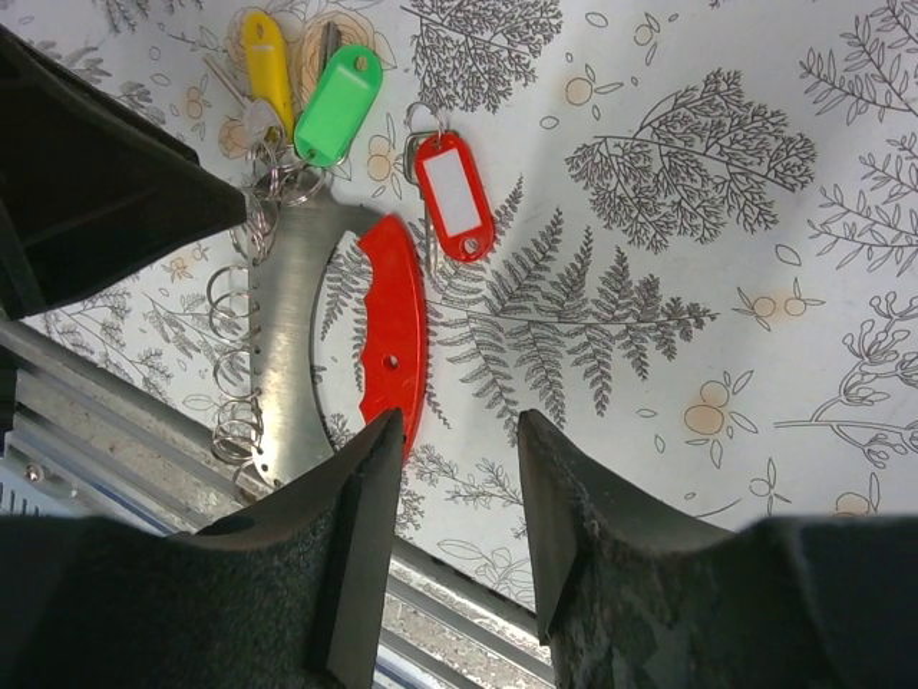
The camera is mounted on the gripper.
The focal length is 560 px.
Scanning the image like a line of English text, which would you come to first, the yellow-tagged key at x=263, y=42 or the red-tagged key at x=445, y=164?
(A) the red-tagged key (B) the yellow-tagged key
(B)
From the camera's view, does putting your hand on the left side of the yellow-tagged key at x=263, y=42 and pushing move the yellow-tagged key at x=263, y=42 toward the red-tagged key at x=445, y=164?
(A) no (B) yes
(B)
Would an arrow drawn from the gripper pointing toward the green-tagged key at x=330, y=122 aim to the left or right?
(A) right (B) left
(B)
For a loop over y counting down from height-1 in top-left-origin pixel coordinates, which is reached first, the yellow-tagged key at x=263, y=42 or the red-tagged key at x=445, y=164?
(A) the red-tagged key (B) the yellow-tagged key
(A)
